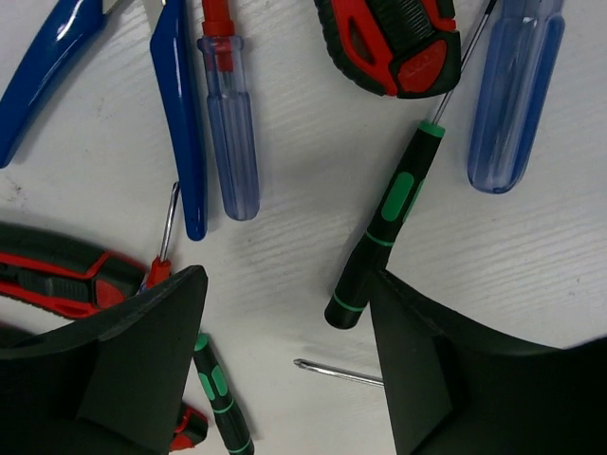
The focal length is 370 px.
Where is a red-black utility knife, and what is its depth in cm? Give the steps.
Position in the image: (396, 47)
Endpoints: (328, 49), (460, 49)
Apparent span = 460 - 328 = 132 px
True span ≈ 4.1 cm
Depth = focal length * true span / apparent span = 370 * 4.1 / 132 = 11.5 cm
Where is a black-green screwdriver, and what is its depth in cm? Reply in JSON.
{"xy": [370, 256], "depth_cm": 15.7}
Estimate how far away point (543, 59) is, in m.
0.115
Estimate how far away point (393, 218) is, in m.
0.149
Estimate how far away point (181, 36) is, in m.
0.124
